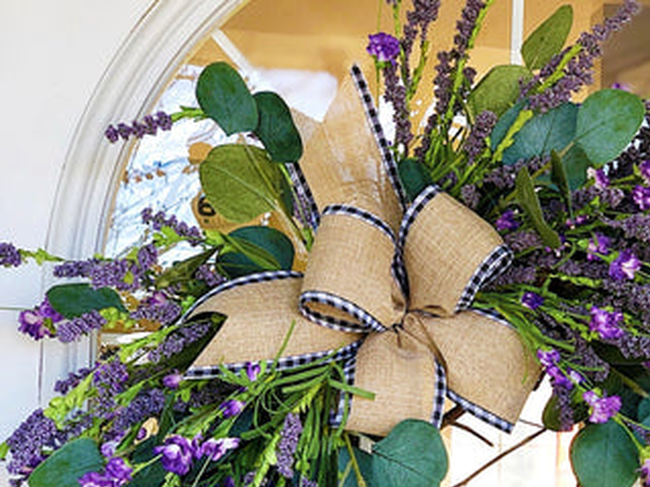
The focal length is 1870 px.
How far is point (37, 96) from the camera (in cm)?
140.2
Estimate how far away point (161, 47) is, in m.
1.416
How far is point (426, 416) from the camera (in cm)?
122.4
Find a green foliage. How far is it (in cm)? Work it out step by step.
Pixel: (241, 182)
Opposite edges: (200, 164), (284, 200)
Span in pixels = √((284 − 200)² + (200 − 164)²) = 91 px
Real span ≈ 6.1 cm
Distance = focal length × real span ÷ span in pixels = 1870 × 6.1 ÷ 91 = 125.4 cm
